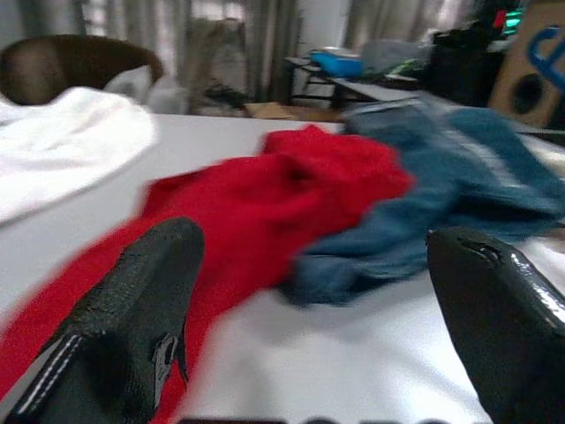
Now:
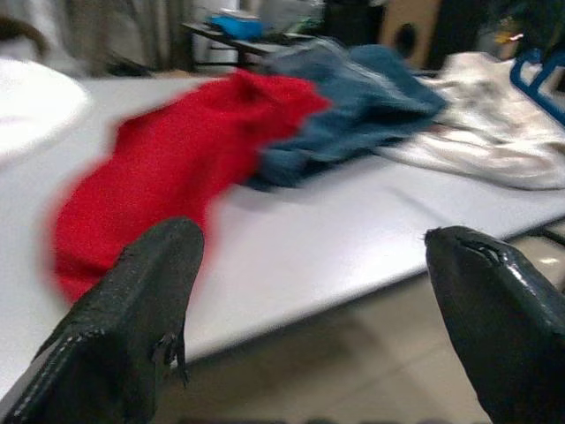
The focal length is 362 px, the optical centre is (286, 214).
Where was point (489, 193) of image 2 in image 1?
out of view
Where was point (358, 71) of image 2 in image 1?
[457, 142]
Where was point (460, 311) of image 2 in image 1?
on the gripper
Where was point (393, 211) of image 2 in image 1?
hidden
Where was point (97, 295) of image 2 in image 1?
on the gripper
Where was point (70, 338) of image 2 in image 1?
on the gripper
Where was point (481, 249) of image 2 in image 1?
on the gripper
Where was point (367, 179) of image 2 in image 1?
hidden
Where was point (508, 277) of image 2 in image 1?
on the gripper
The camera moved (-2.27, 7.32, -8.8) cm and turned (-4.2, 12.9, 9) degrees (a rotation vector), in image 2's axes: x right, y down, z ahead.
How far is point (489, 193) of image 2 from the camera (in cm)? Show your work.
Same point in image 1: out of view, so can't triangulate
Depth ≈ 39.7 cm
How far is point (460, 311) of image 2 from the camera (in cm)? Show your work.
Same point in image 1: it moves with the camera, so can't triangulate
Depth ≈ 8.1 cm
